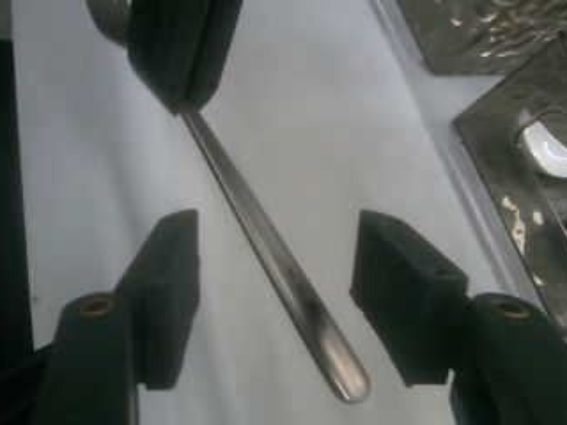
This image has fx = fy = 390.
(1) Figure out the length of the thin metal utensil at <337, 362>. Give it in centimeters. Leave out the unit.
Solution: 10.2
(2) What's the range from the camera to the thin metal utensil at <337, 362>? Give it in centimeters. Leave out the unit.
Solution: 10.0
